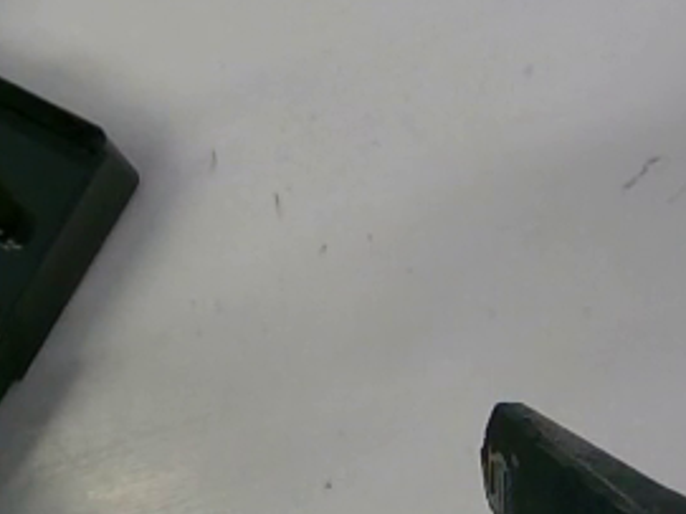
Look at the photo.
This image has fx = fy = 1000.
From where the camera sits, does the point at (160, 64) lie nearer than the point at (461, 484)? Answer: no
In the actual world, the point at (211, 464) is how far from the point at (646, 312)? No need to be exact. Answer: 186 mm
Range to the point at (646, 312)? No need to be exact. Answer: 409 mm
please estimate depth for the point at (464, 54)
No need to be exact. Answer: 448 mm
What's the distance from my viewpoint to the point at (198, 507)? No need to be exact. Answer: 405 mm
